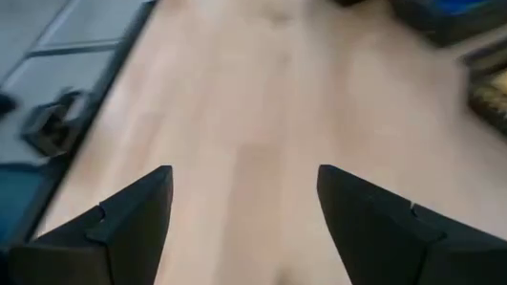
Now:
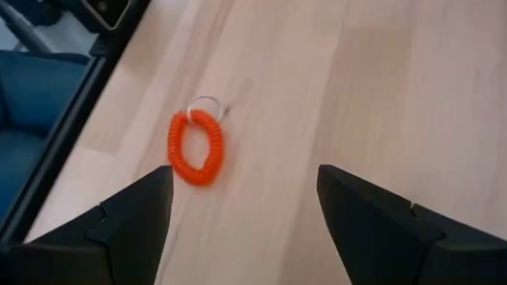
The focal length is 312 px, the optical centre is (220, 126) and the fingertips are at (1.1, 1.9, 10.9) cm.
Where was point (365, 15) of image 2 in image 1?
[252, 137]
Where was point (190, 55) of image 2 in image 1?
[127, 171]
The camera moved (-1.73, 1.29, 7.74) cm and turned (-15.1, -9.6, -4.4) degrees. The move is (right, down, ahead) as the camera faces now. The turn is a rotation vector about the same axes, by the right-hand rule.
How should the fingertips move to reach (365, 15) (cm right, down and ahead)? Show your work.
Match in image 1: (252, 137)
Lens distortion: small
With the camera's turn undone = (252, 137) rotated by (15.1, 9.6, 4.4) degrees = (310, 57)
Shift in x = 310 - 365 = -55 px
Pixels from centre = 310 - 220 = 90 px
Depth = (focal length × move right - pixels from centre × move ahead) / shift = (312 × (-1.73) - 90 × 7.74) / (-55) = (-539.76 - 696.6) / (-55) = -1236.36 / (-55) = 22.5 cm
Right of the camera = (x - centre x) × depth / focal length = (365 - 220) × 22.5 / 312 = 10.5 cm
Down from the camera = (y - centre y) × depth / focal length = (15 - 126) × 22.5 / 312 = -8.0 cm
Offset = (right, down, depth) - fingertips = (10.5, -8.0, 22.5) - (1.1, 1.9, 10.9) = (9.4, -9.9, 11.6) cm
Would closing now pinch that exact spot? no
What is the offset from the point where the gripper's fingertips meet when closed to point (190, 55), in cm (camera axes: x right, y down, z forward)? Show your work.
Match in image 1: (127, 171)
Lens distortion: small
With the camera's turn undone = (127, 171) rotated by (15.1, 9.6, 4.4) degrees = (182, 83)
Shift in y = 83 - 55 = 28 px
Pixels from centre = 83 - 126 = -43 px
Depth = (focal length × move down - pixels from centre × move ahead) / shift = (312 × 1.29 - (-43) × 7.74) / 28 = (402.48 - (-332.82)) / 28 = 735.3 / 28 = 26.3 cm
Right of the camera = (x - centre x) × depth / focal length = (190 - 220) × 26.3 / 312 = -2.5 cm
Down from the camera = (y - centre y) × depth / focal length = (55 - 126) × 26.3 / 312 = -6.0 cm
Offset = (right, down, depth) - fingertips = (-2.5, -6.0, 26.3) - (1.1, 1.9, 10.9) = (-3.6, -7.9, 15.4) cm
Would closing now pinch that exact spot? no
